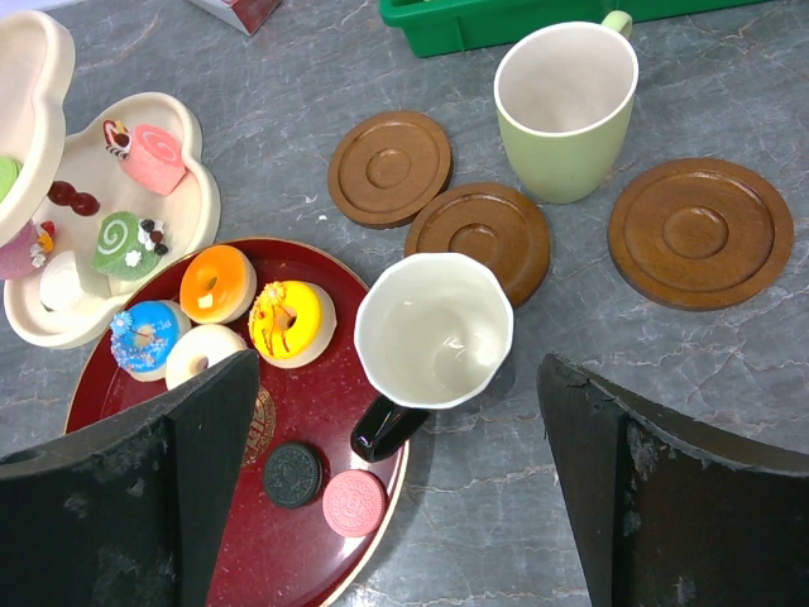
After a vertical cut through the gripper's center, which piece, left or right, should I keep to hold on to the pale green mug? Right.
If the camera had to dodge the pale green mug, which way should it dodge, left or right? Left.
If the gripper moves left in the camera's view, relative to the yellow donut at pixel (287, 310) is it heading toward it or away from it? Toward it.
